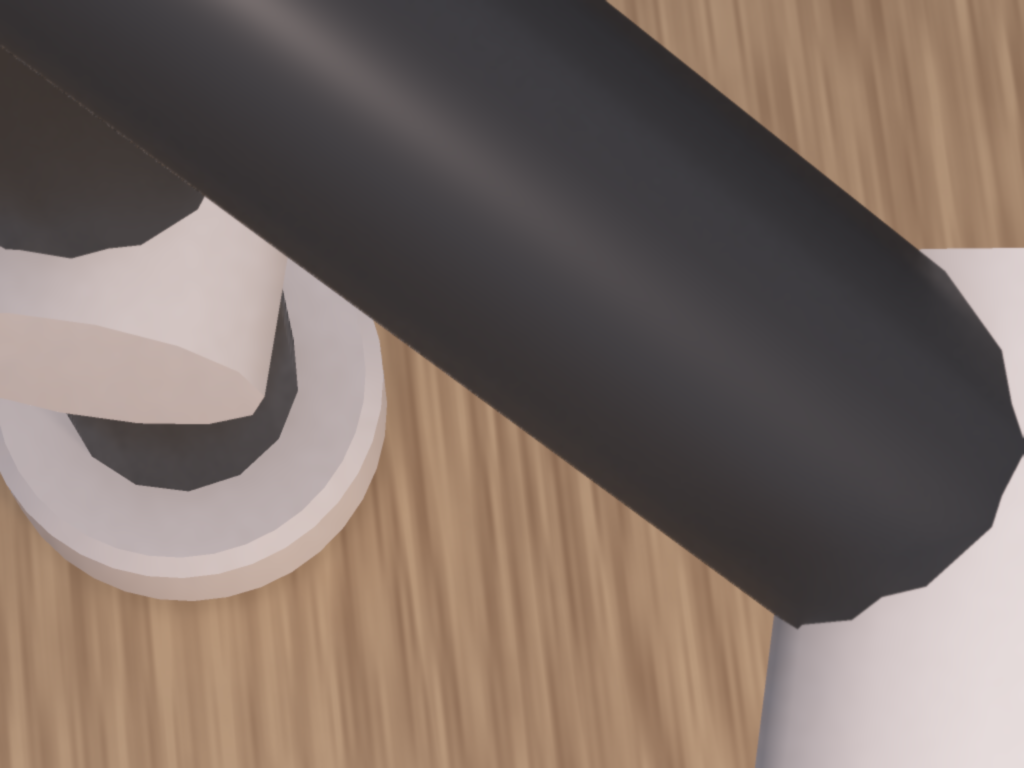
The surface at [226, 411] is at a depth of 0.674 meters.
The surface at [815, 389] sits 0.475 meters from the camera.
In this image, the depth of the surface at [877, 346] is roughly 0.479 meters.
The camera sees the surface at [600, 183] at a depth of 0.462 meters.
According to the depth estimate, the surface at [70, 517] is 0.803 meters from the camera.
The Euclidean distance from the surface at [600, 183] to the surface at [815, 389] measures 0.043 meters.
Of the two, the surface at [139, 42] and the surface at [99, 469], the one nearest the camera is the surface at [139, 42].
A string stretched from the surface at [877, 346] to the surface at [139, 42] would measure 0.112 meters.
